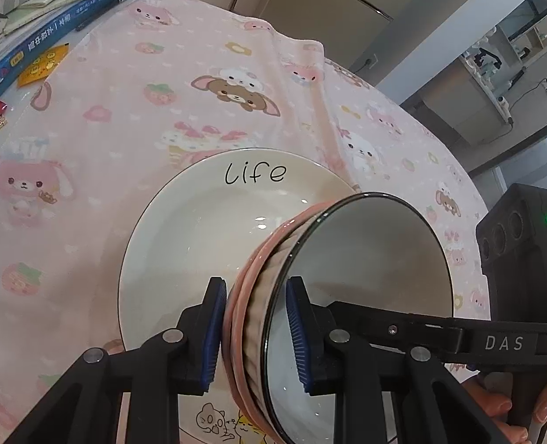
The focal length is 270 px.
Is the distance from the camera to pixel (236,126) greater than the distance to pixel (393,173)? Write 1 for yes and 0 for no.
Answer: 0
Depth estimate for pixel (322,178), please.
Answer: It's roughly 212 mm from the lens.
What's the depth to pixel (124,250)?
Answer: Somewhere near 164 mm.
